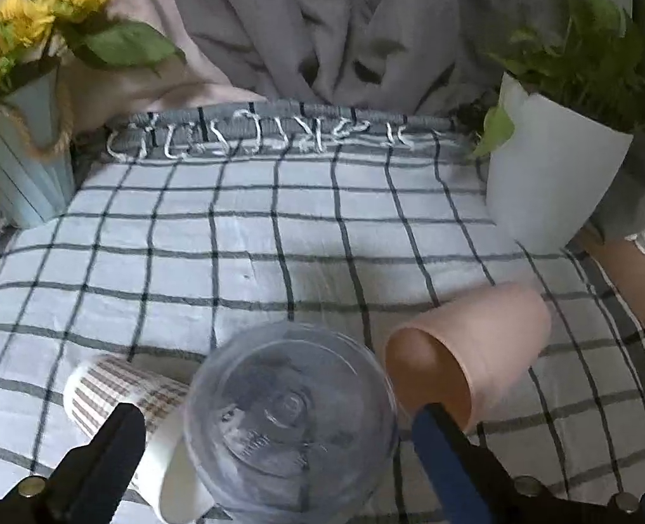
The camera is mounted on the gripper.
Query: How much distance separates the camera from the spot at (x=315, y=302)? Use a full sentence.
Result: Measured from the camera, the spot at (x=315, y=302) is 292 mm away.
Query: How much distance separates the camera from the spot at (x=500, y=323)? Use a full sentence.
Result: Measured from the camera, the spot at (x=500, y=323) is 207 mm away.
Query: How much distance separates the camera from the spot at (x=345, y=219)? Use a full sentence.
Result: Measured from the camera, the spot at (x=345, y=219) is 369 mm away.
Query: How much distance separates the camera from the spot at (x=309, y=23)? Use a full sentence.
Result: Measured from the camera, the spot at (x=309, y=23) is 379 mm away.
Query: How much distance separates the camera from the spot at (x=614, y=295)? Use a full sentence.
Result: Measured from the camera, the spot at (x=614, y=295) is 311 mm away.
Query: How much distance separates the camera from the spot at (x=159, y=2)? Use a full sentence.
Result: Measured from the camera, the spot at (x=159, y=2) is 367 mm away.
